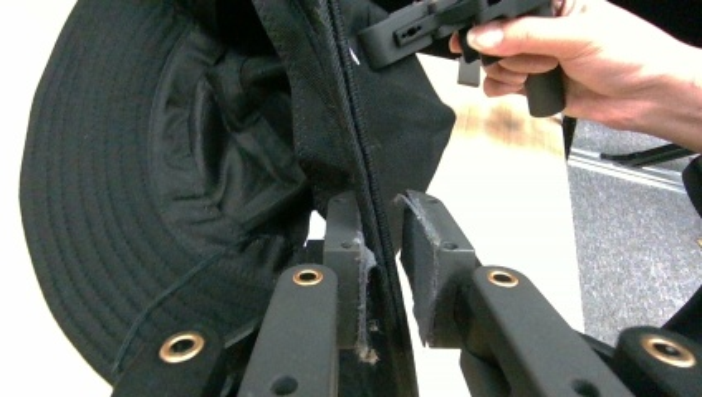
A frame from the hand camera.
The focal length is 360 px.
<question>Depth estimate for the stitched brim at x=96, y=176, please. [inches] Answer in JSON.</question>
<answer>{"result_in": 8.9}</answer>
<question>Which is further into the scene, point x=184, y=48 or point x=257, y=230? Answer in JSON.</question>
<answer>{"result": "point x=184, y=48"}</answer>
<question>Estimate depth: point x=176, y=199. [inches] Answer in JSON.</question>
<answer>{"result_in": 9.1}</answer>
